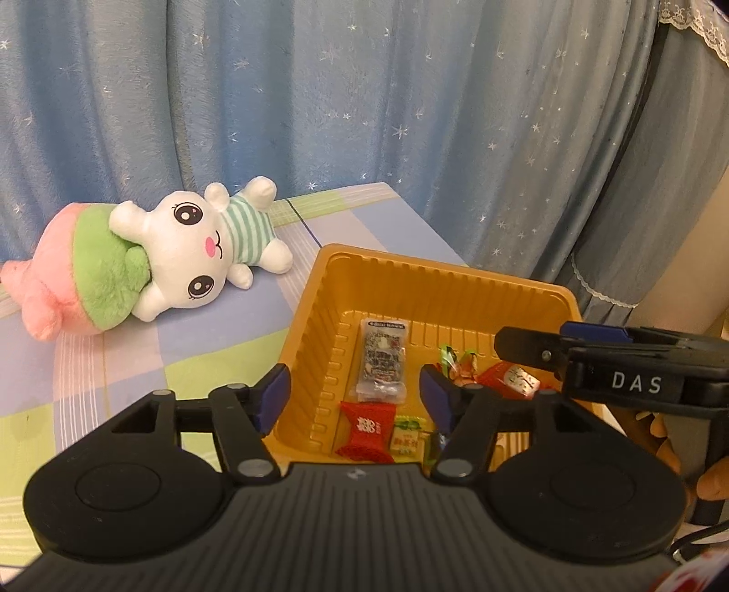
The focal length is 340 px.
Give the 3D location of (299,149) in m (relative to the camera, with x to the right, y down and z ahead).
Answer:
(-0.095, -0.233, 0.530)

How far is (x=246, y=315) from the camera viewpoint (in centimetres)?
35.1

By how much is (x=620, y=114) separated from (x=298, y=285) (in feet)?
3.623

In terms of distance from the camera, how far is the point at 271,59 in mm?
435

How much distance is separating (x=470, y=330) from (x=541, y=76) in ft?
2.473

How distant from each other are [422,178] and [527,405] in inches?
29.58

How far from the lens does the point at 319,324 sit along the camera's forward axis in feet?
0.976

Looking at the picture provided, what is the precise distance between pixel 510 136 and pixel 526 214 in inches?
19.78

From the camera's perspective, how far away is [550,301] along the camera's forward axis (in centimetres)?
31.9

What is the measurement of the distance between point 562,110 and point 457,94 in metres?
0.449

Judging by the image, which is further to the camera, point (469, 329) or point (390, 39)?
point (390, 39)

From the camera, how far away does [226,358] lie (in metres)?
0.312

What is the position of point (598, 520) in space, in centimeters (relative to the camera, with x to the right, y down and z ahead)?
(4.2, 4.0, 3.7)

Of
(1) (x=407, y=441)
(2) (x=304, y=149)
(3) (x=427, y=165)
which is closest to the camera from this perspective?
(1) (x=407, y=441)

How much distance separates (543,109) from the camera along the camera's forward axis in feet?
2.576

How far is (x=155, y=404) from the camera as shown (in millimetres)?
83

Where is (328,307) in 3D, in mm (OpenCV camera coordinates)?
(-26, 17, 319)

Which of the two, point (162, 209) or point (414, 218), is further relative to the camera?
point (414, 218)

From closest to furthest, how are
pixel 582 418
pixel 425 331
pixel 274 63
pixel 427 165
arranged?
pixel 582 418
pixel 425 331
pixel 274 63
pixel 427 165

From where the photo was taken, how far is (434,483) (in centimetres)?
5.8

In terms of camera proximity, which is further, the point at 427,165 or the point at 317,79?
the point at 427,165

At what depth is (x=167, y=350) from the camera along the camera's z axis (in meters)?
0.308

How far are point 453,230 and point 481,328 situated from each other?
551 millimetres
